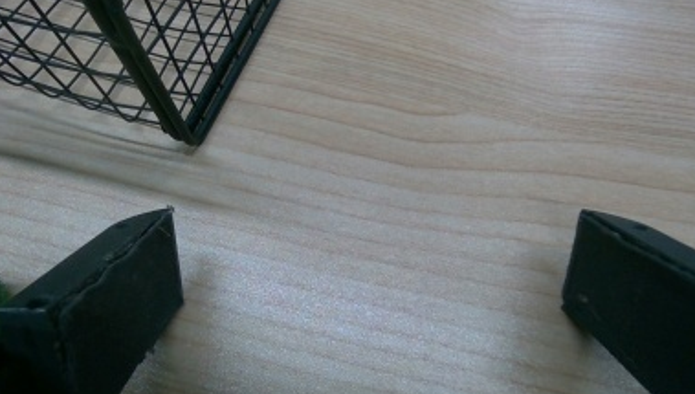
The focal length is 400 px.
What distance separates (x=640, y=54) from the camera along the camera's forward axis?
0.440 ft

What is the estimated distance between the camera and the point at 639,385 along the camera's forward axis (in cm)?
8.9

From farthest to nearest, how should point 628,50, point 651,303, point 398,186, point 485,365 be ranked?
point 628,50 > point 398,186 > point 485,365 > point 651,303

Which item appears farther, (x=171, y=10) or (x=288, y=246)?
(x=171, y=10)

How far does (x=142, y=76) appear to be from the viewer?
8.5 cm

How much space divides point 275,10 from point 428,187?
0.086 meters

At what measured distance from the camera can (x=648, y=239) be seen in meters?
0.069

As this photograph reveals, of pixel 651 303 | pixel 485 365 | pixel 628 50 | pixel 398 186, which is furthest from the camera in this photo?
pixel 628 50

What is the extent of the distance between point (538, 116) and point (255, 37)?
3.67 inches

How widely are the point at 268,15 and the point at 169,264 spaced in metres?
0.099

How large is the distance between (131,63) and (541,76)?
0.387 ft

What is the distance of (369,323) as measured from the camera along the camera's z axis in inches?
3.67

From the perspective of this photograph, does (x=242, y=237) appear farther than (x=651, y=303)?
Yes

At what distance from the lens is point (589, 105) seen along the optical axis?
0.406 ft

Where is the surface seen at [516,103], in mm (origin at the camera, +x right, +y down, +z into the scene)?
(52, -29, 124)

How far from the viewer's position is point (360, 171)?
0.366 feet

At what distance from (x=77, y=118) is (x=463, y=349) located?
0.414 feet

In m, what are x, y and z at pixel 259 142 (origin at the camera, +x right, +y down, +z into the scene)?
(-0.026, -0.016, 0.115)

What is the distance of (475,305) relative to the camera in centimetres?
9.6

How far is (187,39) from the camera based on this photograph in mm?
133

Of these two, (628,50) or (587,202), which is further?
(628,50)

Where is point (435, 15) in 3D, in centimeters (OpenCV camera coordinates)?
(3.1, -6.4, 14.1)
